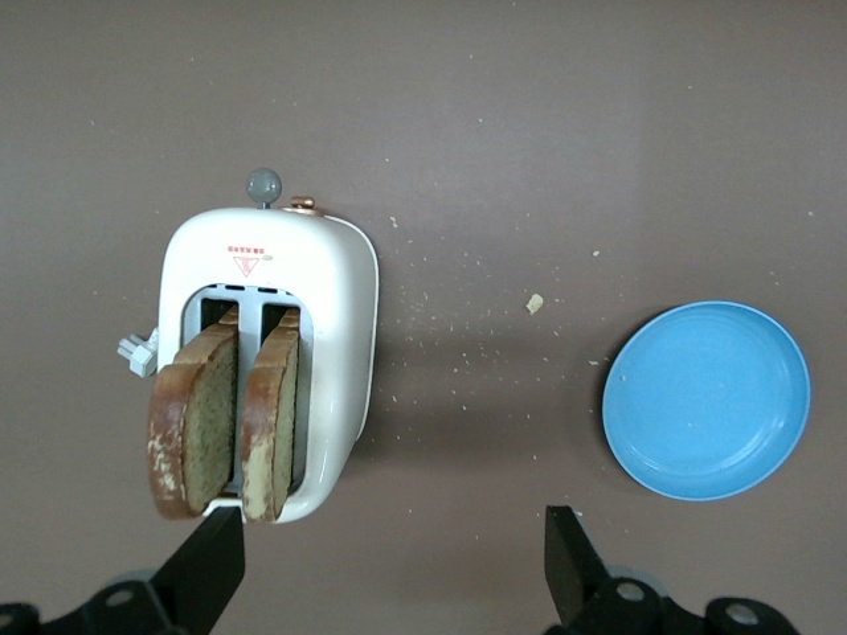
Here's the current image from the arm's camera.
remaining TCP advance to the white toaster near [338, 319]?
The white toaster near [338, 319] is 184 millimeters ahead.
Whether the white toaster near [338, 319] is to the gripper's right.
no
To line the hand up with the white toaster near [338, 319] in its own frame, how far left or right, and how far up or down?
It's 50 millimeters to the left and 49 millimeters up.
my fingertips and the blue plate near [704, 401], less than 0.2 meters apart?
no
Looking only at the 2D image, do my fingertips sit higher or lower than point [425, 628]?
The fingertips are higher in the 2D image.
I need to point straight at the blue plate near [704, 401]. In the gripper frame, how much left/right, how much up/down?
Aligning the claw with the blue plate near [704, 401] in the tool frame takes 284 millimeters to the right and 45 millimeters down.
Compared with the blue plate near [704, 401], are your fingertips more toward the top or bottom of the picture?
The fingertips are nearer the bottom of the picture than the blue plate near [704, 401].
